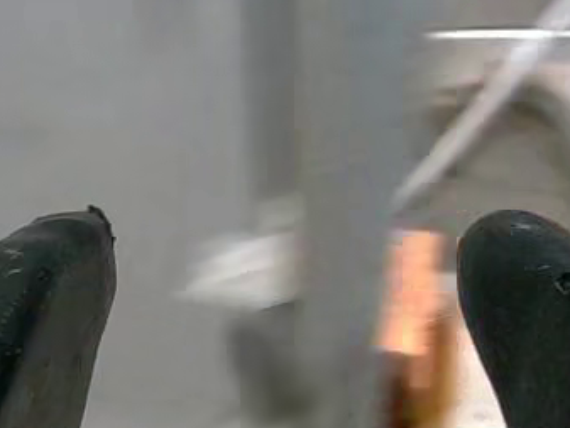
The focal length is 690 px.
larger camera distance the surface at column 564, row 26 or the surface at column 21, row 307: The surface at column 564, row 26
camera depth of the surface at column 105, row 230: 96 mm
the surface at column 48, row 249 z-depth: 78 mm
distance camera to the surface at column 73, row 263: 81 mm
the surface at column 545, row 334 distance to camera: 79 mm
